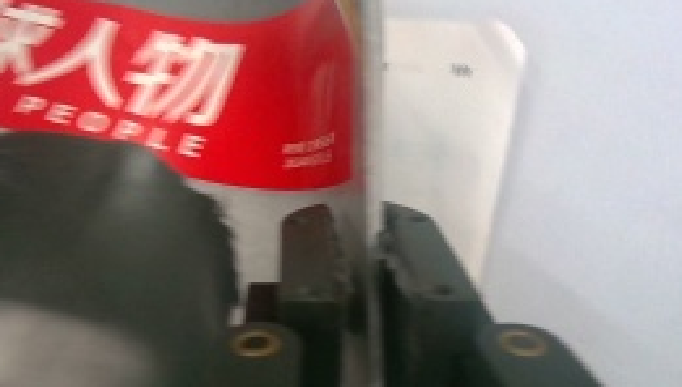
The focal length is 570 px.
[request] Nearer to camera: point (542, 364), or point (665, 186)?
[reply] Point (542, 364) is nearer the lens.
[request] Find the depth of point (450, 385). A rough figure will do.
[reply] 7 cm or so.
[request] depth from camera for point (578, 286)
A rough figure will do.
[reply] I'd say 13 cm.
[request] Check whether point (403, 375) lies at a greater depth than point (236, 84).
[reply] No.
[request] distance from point (578, 286) to point (24, 385)? A rough figure will do.
[reply] Close to 12 cm.
